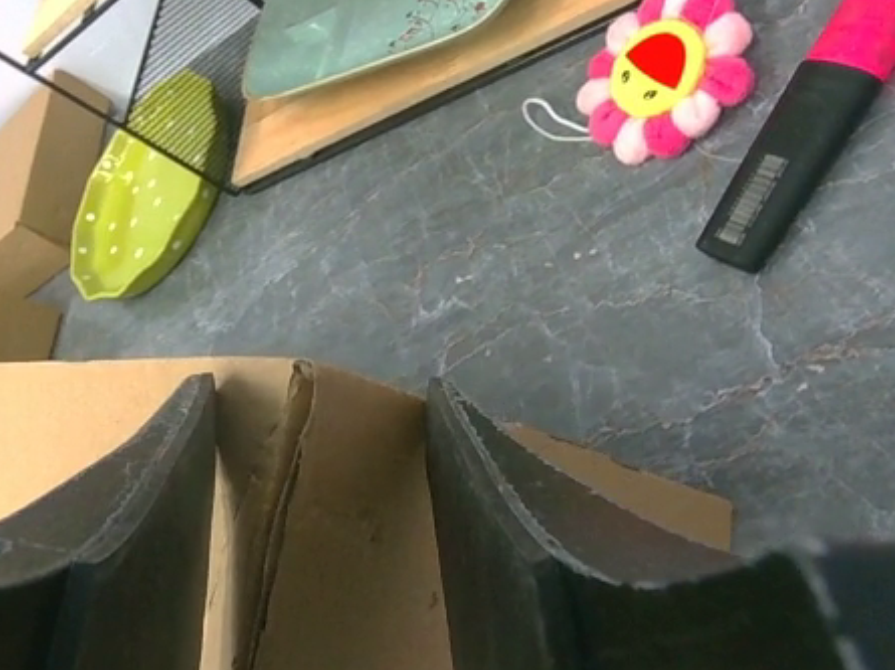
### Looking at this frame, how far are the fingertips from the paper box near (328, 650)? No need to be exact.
about 4 cm

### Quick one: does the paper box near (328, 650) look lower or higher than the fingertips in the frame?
lower

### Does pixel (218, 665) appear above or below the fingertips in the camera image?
below

